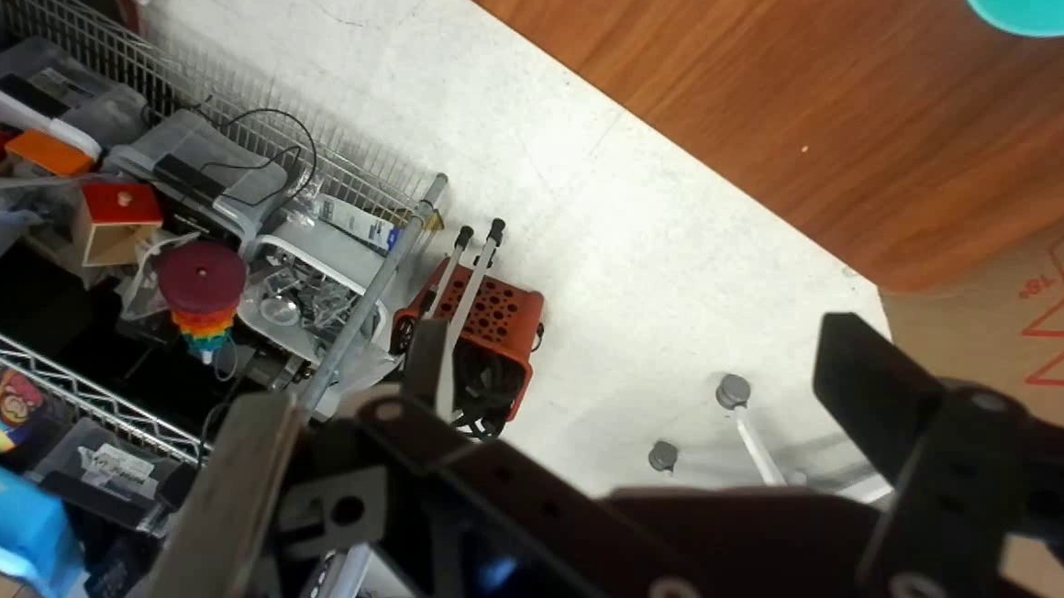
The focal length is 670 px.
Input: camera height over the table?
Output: 261 millimetres
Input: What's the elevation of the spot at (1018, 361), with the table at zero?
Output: 18 millimetres
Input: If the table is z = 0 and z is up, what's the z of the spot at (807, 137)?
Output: 0 millimetres
